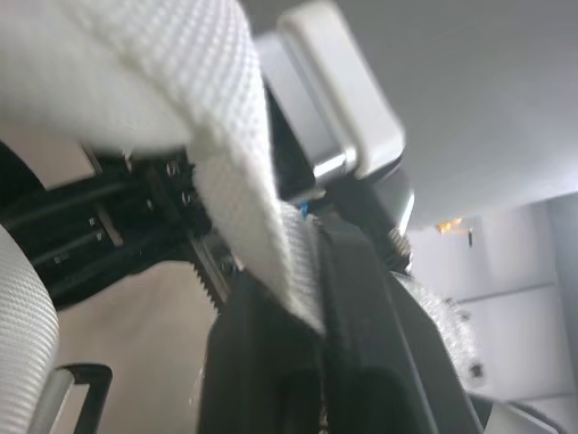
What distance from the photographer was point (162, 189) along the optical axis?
0.422ft

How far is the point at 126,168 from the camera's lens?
0.425 feet

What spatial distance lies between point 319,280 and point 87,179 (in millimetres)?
90

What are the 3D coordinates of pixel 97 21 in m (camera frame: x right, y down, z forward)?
(-0.027, -0.028, 0.061)

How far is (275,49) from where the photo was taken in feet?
0.334

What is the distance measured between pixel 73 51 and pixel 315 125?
5.6 centimetres

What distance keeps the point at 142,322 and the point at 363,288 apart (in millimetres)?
204

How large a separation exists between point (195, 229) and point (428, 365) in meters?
0.087

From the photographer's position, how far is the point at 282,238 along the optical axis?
2.40 inches

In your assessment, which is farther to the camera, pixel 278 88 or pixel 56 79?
pixel 278 88

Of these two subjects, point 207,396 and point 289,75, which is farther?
point 289,75

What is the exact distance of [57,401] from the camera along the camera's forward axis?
0.094m

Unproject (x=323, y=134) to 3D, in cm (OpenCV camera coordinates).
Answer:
(0.8, -1.9, 10.5)

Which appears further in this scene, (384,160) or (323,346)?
(384,160)

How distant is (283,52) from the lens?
10.2 centimetres

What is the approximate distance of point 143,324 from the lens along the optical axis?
24.1cm

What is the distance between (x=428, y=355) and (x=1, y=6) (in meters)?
0.074

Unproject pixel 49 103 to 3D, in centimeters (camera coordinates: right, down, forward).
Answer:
(-3.6, -1.7, 6.4)

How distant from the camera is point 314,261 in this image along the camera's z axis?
67mm

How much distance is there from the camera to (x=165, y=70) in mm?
64
